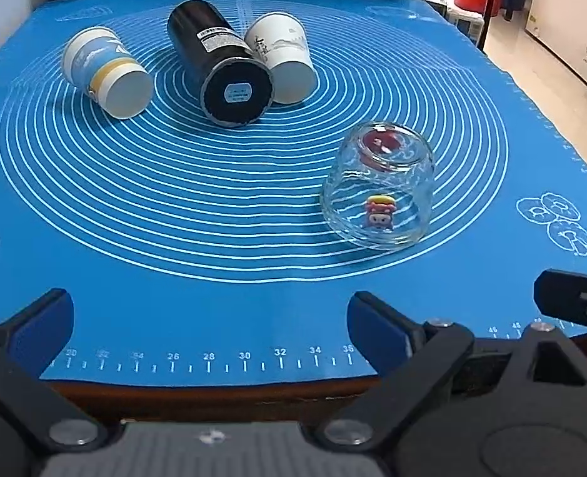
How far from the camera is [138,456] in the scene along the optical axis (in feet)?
0.184

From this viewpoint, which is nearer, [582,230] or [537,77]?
[582,230]

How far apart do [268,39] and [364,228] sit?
230 millimetres

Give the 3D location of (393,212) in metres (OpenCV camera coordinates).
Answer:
(0.064, -0.015, 0.293)

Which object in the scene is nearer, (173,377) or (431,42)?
(173,377)

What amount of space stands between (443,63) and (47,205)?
0.493m

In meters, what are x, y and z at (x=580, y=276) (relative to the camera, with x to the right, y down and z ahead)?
(0.112, 0.018, 0.156)

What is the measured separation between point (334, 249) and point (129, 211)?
0.147m

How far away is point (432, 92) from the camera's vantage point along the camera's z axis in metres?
0.489

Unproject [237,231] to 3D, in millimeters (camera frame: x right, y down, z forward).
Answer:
(-38, -5, 318)

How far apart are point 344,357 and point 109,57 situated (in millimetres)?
320

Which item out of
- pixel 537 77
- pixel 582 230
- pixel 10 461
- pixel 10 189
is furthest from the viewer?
pixel 537 77

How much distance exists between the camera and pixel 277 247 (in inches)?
12.29

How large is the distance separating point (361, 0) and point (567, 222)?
53.5cm

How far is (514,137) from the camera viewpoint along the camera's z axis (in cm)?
44.2

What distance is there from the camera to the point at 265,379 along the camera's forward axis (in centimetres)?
24.4

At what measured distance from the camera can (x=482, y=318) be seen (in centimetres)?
28.4

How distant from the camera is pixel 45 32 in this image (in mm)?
548

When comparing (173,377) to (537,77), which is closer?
(173,377)

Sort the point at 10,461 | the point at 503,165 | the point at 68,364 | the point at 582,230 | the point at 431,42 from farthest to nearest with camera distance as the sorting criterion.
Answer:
the point at 431,42
the point at 503,165
the point at 582,230
the point at 68,364
the point at 10,461

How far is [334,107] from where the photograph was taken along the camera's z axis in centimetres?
44.4

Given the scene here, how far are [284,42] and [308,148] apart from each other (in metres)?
0.112

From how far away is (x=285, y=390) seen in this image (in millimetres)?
241
